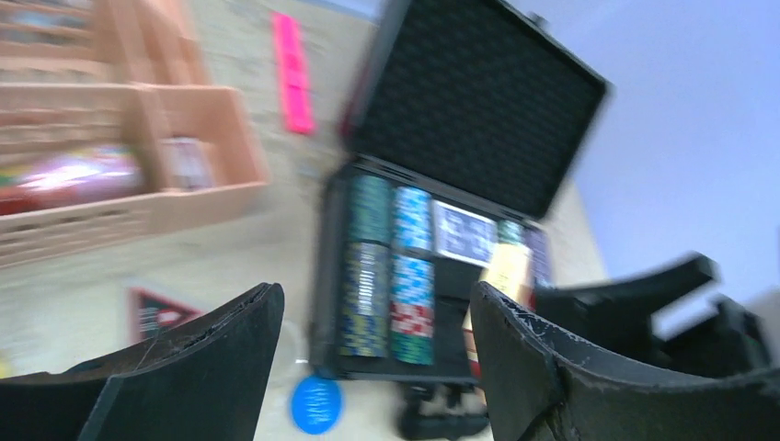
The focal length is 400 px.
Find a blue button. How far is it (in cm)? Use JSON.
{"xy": [315, 403], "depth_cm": 35.1}
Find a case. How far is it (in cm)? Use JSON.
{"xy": [475, 103], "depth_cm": 47.0}
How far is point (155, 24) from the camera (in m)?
0.313
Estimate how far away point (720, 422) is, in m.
0.041
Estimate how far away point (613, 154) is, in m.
0.742
